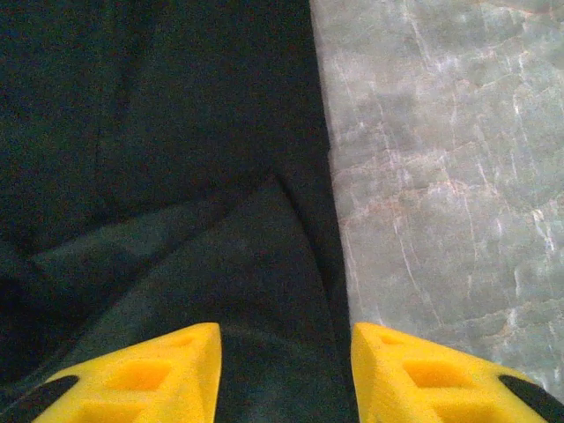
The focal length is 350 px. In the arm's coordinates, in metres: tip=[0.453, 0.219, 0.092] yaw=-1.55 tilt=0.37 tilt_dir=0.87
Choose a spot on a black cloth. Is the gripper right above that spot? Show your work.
Black cloth: at (142, 107)
Where the gripper would land: (327, 256)
Offset right in the picture ≈ -0.089 m
Offset up in the picture ≈ 0.066 m
Picture right, in the arm's axes = (cos(yaw), sin(yaw)) = (cos(-1.55), sin(-1.55)) = (0.021, -1.000)
Picture up, in the arm's axes = (-sin(yaw), cos(yaw)) = (1.000, 0.021)
Move = offset right × picture right + offset up × picture up = -0.089 × (0.021, -1.000) + 0.066 × (1.000, 0.021) = (0.064, 0.090) m
Target = tip + move = (0.453, 0.219) + (0.064, 0.090) = (0.517, 0.309) m
Distance to move = √(0.064² + 0.090²) = 0.110 m
Lined up (within 0.02 m)? 0.110 ≥ 0.02, so no
